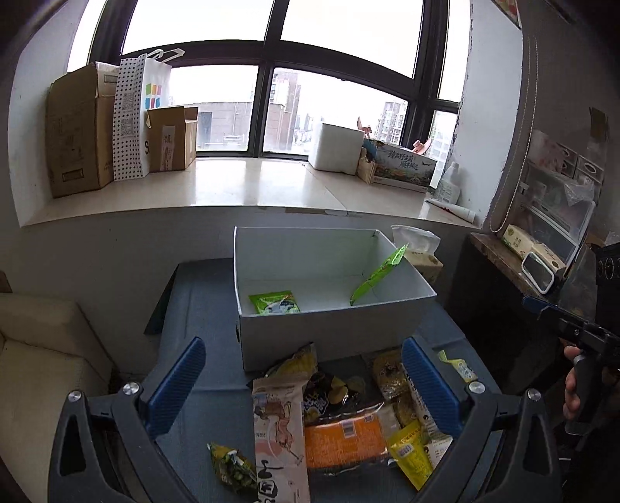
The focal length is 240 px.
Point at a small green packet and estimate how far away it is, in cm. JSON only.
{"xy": [274, 302], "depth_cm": 41.8}
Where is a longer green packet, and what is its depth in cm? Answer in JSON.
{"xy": [378, 276], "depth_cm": 40.8}
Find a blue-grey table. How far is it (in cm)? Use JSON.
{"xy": [202, 309], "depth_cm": 38.8}
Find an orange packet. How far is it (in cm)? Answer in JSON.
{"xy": [345, 435], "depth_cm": 21.2}
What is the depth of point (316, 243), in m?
0.46
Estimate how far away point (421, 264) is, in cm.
48.6
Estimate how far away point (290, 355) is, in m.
0.31
